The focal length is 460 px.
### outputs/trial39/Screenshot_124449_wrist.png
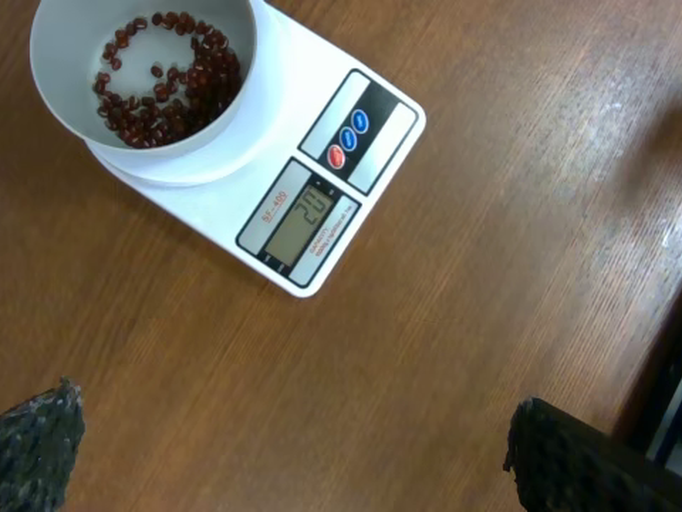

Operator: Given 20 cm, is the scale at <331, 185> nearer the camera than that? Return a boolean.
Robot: false
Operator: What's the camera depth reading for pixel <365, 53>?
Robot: 33.3 cm
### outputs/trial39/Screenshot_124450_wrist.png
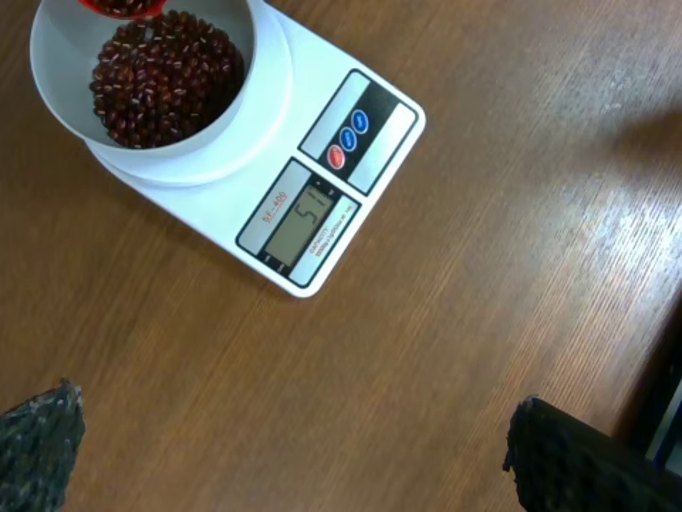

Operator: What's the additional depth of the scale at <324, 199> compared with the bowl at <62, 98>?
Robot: 6.3 cm
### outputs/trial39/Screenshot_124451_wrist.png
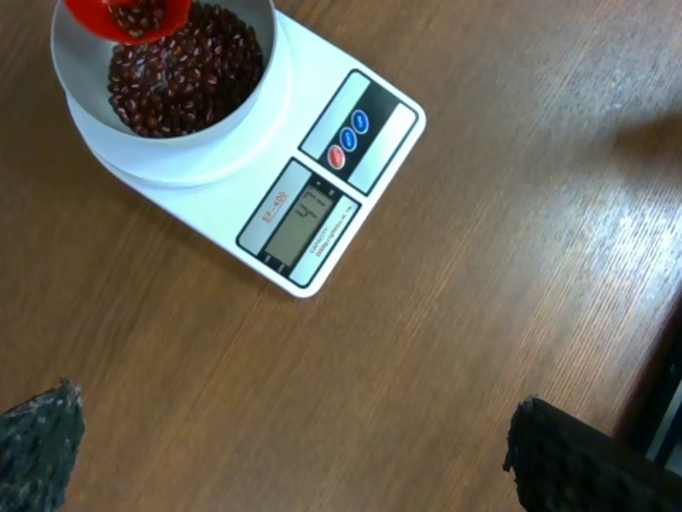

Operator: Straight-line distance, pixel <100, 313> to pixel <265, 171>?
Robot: 14.7 cm
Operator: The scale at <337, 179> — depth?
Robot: 30.4 cm
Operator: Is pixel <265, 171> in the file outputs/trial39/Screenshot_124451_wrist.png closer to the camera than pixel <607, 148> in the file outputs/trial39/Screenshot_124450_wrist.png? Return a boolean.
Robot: true
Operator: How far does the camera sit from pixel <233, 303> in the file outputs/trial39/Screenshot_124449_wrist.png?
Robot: 30.6 cm
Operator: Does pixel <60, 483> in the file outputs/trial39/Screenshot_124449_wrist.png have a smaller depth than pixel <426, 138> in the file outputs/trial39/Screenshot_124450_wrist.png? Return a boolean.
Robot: true
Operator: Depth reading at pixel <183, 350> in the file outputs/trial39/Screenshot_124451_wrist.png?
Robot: 30.1 cm
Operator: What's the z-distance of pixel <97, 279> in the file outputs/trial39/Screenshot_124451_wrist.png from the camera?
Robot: 30.2 cm
